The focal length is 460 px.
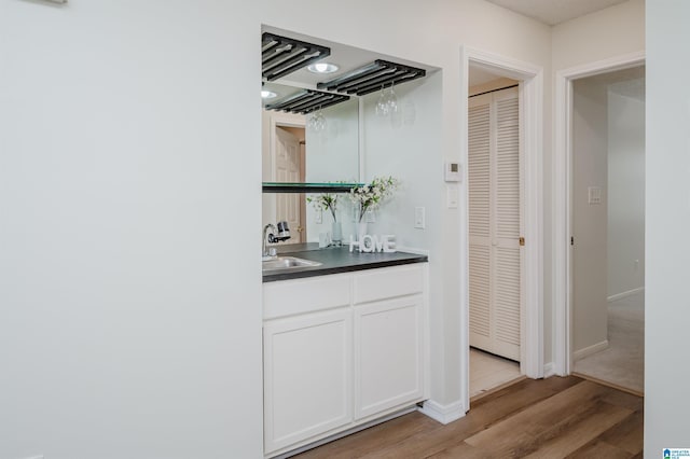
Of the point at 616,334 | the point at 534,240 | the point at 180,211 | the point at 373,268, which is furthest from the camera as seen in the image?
the point at 616,334

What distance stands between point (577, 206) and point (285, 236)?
2313 mm

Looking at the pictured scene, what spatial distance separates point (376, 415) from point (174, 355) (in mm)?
1222

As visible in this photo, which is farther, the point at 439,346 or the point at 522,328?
the point at 522,328

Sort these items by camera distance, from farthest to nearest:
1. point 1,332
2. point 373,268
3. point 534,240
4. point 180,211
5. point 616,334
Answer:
point 616,334 → point 534,240 → point 373,268 → point 180,211 → point 1,332

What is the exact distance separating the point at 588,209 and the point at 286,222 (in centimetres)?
244

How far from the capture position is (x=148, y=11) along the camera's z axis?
180cm

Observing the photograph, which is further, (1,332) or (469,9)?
(469,9)

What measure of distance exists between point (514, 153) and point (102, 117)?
2.83 metres

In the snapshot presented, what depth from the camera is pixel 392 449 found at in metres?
2.38

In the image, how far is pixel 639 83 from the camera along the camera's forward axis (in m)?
4.78

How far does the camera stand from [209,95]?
6.41 feet

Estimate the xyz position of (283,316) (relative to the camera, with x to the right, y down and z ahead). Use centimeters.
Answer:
(-29, 41, 221)

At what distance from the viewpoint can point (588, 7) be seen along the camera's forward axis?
3.04m

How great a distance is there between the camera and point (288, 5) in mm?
2131

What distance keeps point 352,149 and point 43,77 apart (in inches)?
76.2

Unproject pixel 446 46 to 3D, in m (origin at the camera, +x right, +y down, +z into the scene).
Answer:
(0.60, -1.07, 2.73)

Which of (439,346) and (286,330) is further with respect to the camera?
(439,346)

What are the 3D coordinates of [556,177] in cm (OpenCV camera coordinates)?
(154, -38, 338)

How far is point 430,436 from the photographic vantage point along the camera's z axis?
2.52 m

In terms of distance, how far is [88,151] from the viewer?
1698mm

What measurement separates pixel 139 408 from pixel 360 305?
1.15 metres

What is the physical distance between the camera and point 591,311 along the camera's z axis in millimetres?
3783
